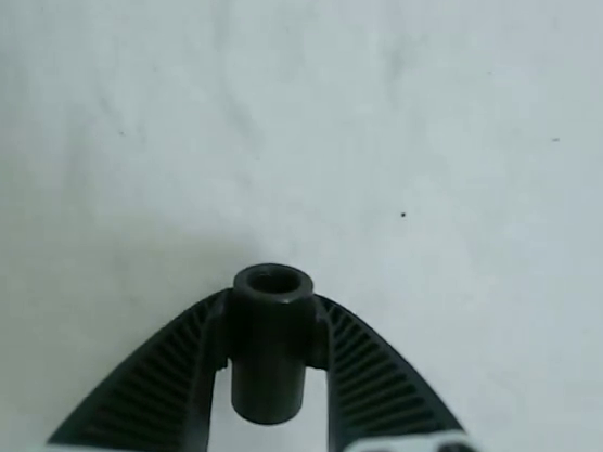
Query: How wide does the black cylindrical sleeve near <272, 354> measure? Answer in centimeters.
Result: 2.0 cm
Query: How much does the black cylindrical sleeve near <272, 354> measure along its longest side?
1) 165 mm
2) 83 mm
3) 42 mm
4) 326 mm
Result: 3) 42 mm
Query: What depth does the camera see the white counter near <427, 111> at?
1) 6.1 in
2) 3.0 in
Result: 1) 6.1 in
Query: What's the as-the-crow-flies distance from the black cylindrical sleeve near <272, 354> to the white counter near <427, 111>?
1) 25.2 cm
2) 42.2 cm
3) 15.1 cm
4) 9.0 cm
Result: 4) 9.0 cm
